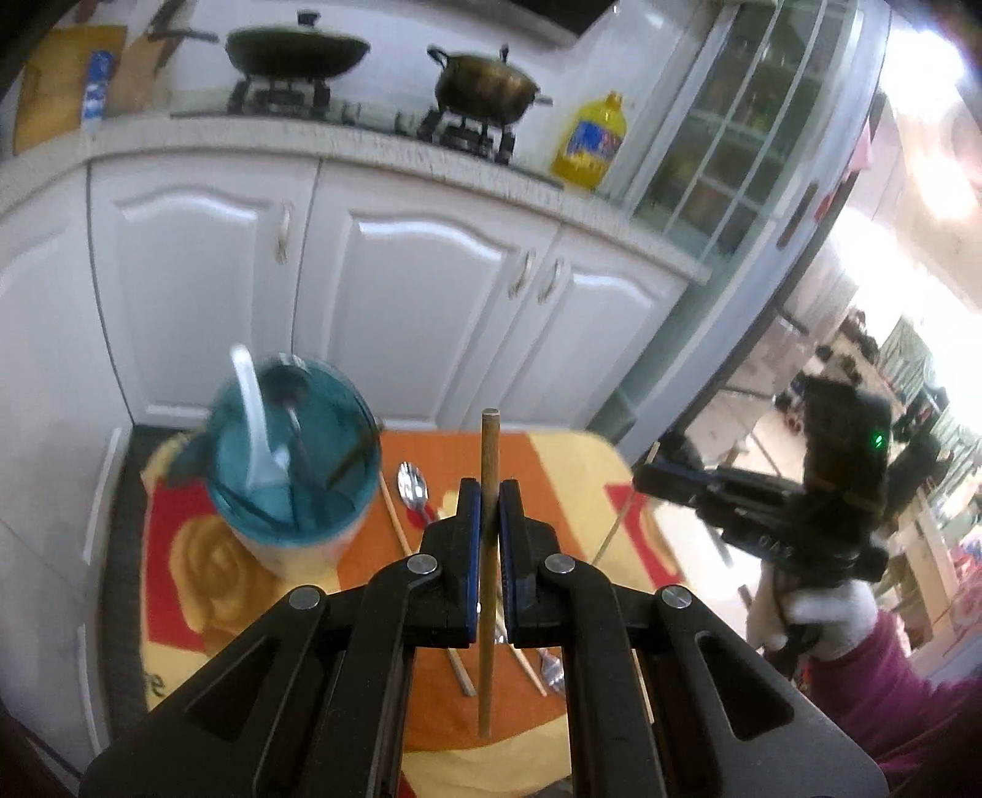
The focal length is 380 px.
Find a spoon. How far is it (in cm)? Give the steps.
Position in the image: (410, 483)
Edge pixels: (405, 461), (418, 513)
Size in the image = √((418 − 405)² + (513 − 461)²) = 54 px
True size ≈ 5.3 cm
Distance from the camera = focal length × true size / size in the image = 380 × 5.3 / 54 = 37.3 cm
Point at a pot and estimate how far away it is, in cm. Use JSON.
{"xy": [479, 87], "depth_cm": 58.9}
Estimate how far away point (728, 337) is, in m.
0.805
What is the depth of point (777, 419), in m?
2.793
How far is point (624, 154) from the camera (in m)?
1.028
